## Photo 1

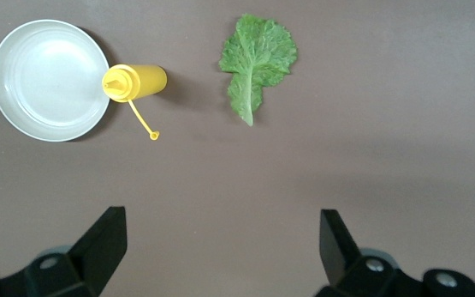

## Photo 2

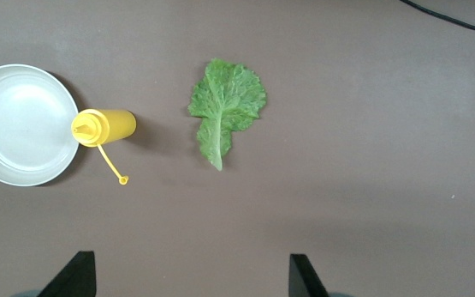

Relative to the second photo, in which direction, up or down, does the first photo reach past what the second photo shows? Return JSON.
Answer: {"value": "down"}
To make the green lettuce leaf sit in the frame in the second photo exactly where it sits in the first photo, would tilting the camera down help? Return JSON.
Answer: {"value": "yes"}
